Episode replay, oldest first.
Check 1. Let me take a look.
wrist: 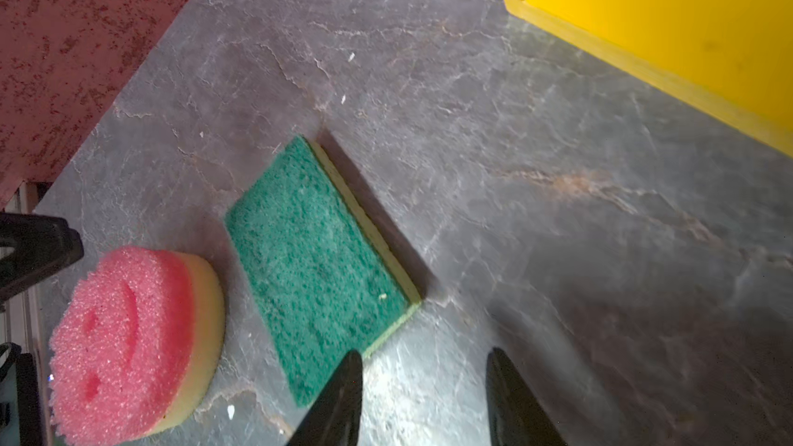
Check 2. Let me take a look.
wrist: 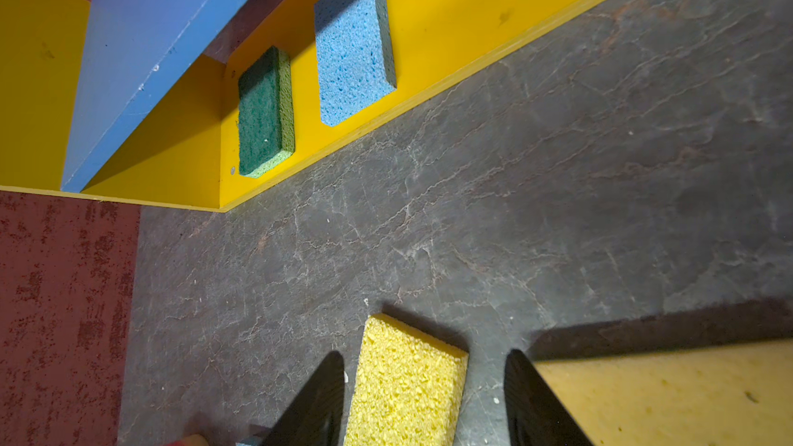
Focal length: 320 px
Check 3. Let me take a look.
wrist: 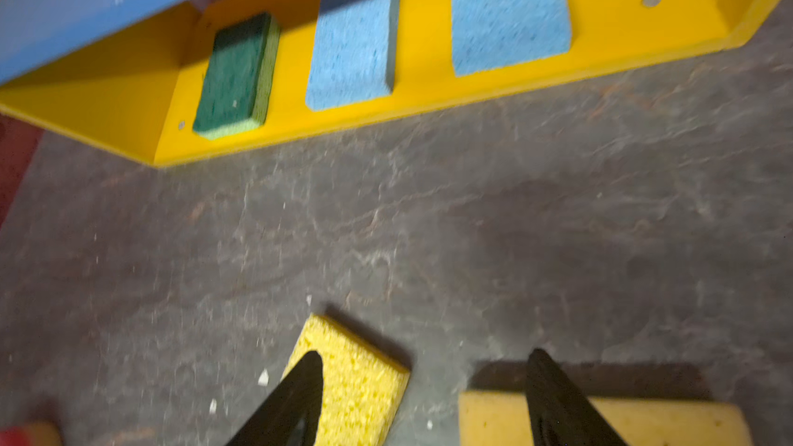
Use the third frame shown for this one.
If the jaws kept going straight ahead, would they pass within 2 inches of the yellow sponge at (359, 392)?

no

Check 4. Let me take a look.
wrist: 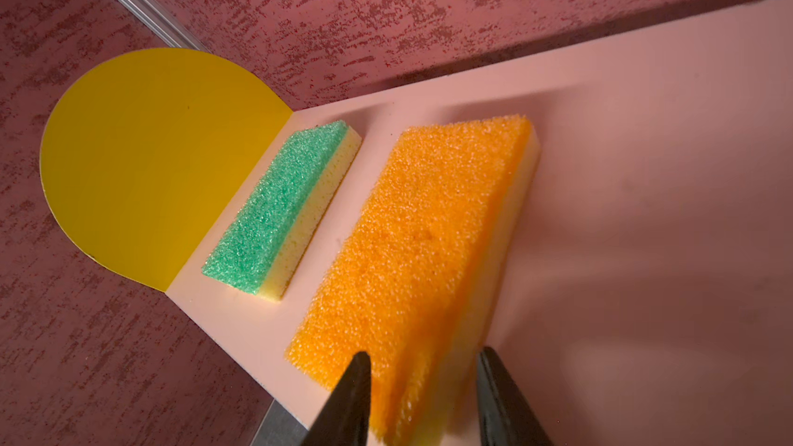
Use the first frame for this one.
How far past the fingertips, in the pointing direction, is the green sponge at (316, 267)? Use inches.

approximately 2.6 inches

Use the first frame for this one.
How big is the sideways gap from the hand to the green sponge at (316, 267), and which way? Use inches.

2.0 inches left

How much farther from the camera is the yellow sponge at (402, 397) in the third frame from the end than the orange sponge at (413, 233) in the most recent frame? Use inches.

2.9 inches

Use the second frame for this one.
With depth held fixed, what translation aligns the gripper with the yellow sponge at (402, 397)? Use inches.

0.3 inches left / 4.4 inches down

